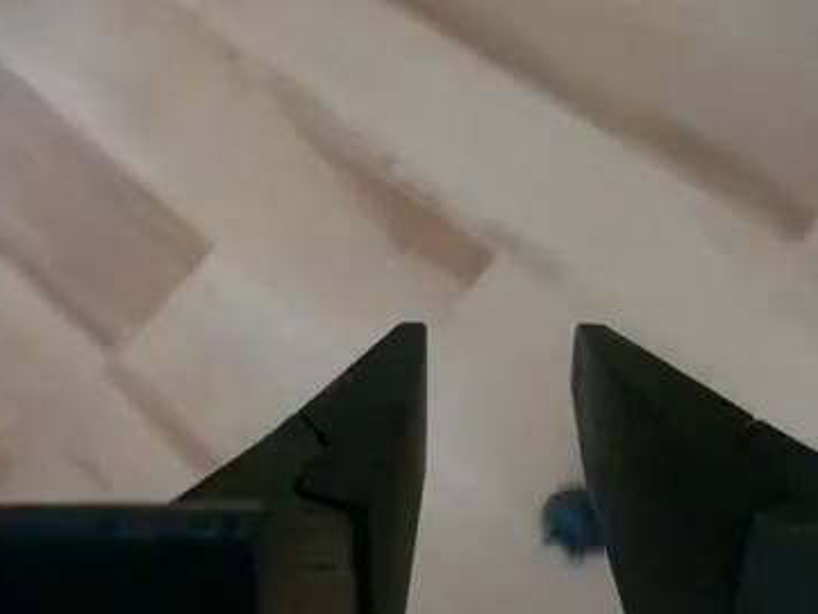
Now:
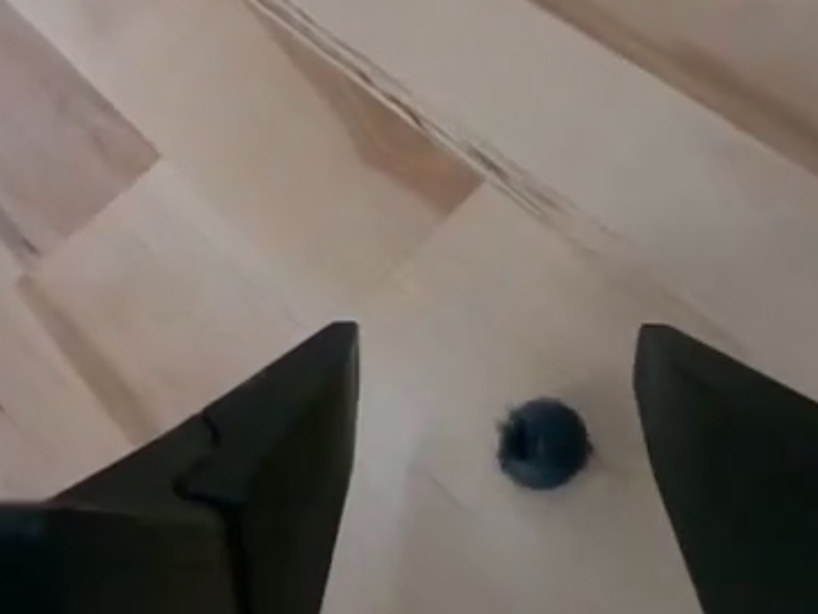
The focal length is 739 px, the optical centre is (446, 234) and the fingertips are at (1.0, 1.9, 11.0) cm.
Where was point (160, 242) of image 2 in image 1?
[223, 326]
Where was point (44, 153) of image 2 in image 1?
[107, 248]
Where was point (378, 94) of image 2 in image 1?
[394, 179]
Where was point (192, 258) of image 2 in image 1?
[253, 338]
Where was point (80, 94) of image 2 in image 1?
[130, 190]
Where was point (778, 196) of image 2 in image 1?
[746, 253]
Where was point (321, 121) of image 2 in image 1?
[348, 207]
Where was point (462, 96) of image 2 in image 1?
[469, 177]
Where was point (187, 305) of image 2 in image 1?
[256, 382]
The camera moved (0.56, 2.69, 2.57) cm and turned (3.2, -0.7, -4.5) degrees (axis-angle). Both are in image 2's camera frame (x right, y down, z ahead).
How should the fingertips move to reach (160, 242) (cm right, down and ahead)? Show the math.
Same point in image 1: (223, 326)
Lens distortion: small
Corrected for the turn = (223, 326) rotated by (-3.2, 0.7, 4.5) degrees = (223, 350)
Shift in y = 350 − 242 = 108 px
Pixels from centre = 350 − 234 = 116 px
Depth = (focal length × move down − pixels from centre × move ahead) ÷ shift = (739 × 2.69 − 116 × 2.57) ÷ 108 = (1987.91 − 298.12) ÷ 108 = 1689.79 ÷ 108 = 15.6 cm
Right of the camera = (x − centre x) × depth ÷ focal length = (160 − 446) × 15.6 ÷ 739 = -6.0 cm
Down from the camera = (y − centre y) × depth ÷ focal length = (242 − 234) × 15.6 ÷ 739 = 0.2 cm
Offset = (right, down, depth) − fingertips = (-6.0, 0.2, 15.6) − (1.0, 1.9, 11.0) = (-7.0, -1.7, 4.6) cm
Is that point where the fingertips would close? no
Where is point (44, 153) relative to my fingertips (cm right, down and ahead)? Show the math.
Same point in image 1: (107, 248)
Lens distortion: small
Corrected for the turn = (107, 248) rotated by (-3.2, 0.7, 4.5) degrees = (116, 263)
Shift in y = 263 − 153 = 110 px
Pixels from centre = 263 − 234 = 29 px
Depth = (focal length × move down − pixels from centre × move ahead) ÷ shift = (739 × 2.69 − 29 × 2.57) ÷ 110 = (1987.91 − 74.53) ÷ 110 = 1913.38 ÷ 110 = 17.4 cm
Right of the camera = (x − centre x) × depth ÷ focal length = (44 − 446) × 17.4 ÷ 739 = -9.5 cm
Down from the camera = (y − centre y) × depth ÷ focal length = (153 − 234) × 17.4 ÷ 739 = -1.9 cm
Offset = (right, down, depth) − fingertips = (-9.5, -1.9, 17.4) − (1.0, 1.9, 11.0) = (-10.5, -3.8, 6.4) cm
Is that point where the fingertips would close? no
